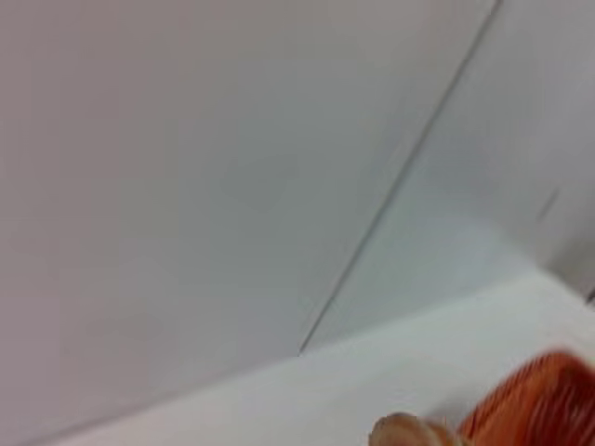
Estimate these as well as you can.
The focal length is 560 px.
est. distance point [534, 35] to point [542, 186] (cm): 26.4
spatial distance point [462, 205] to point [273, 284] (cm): 23.3
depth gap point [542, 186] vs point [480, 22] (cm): 28.1
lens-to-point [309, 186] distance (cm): 35.2
